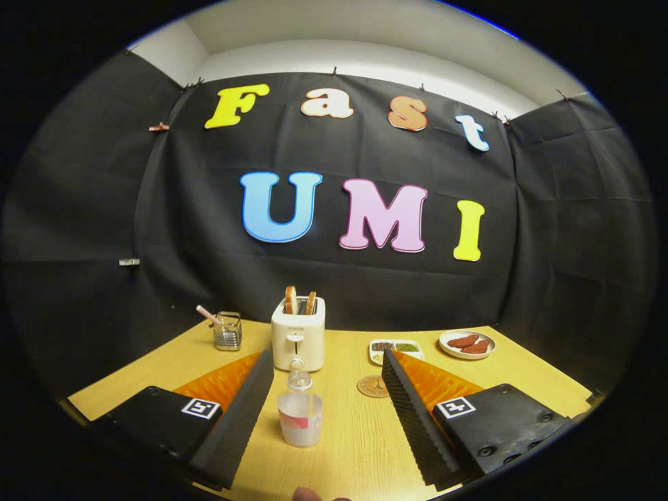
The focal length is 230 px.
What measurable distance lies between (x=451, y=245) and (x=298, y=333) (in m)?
0.774

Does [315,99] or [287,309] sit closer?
[287,309]

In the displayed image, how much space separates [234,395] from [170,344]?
2.193ft

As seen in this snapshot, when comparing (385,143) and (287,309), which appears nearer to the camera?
(287,309)

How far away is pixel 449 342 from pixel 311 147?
97.0cm

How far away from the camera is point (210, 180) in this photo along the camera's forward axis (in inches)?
31.36

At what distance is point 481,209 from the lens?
931 mm

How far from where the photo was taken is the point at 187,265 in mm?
789

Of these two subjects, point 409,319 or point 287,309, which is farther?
point 409,319

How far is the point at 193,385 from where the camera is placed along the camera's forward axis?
8.1 centimetres

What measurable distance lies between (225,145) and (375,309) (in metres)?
1.015

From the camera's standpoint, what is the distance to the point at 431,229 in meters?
0.894

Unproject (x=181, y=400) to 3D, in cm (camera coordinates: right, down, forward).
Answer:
(-6.5, 7.2, 5.8)

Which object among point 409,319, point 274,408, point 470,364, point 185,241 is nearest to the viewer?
point 274,408

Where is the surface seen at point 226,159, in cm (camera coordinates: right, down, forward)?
(-44.4, -43.7, 80.4)

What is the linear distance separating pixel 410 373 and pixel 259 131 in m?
1.041

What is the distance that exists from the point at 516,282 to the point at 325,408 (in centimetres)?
117.2

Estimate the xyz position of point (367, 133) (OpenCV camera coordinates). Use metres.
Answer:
(0.146, -0.585, 0.867)

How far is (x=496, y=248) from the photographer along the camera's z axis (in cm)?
94.7

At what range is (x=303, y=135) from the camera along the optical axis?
2.746ft

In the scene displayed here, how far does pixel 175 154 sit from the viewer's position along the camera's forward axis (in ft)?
2.534

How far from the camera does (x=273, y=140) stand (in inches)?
32.47

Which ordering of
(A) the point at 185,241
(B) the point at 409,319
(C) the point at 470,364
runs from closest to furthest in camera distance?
(C) the point at 470,364
(A) the point at 185,241
(B) the point at 409,319
